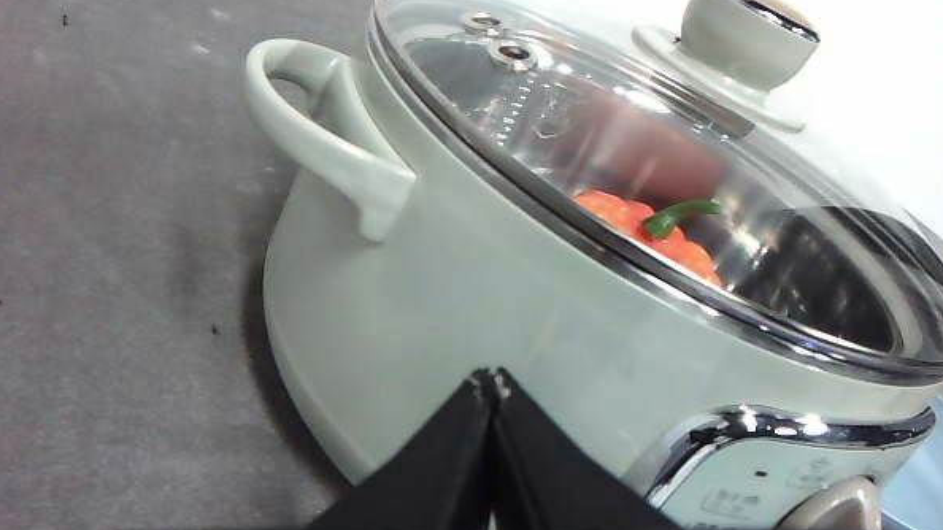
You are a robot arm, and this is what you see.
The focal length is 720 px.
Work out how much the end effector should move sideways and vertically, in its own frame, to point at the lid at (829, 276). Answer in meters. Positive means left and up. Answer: -0.139, -0.044
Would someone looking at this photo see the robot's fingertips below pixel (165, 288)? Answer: yes
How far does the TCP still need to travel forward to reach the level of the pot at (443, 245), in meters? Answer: 0.064
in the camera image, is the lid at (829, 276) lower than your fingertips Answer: no
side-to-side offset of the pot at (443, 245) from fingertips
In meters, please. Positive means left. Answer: +0.012
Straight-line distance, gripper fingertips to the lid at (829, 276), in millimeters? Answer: 216
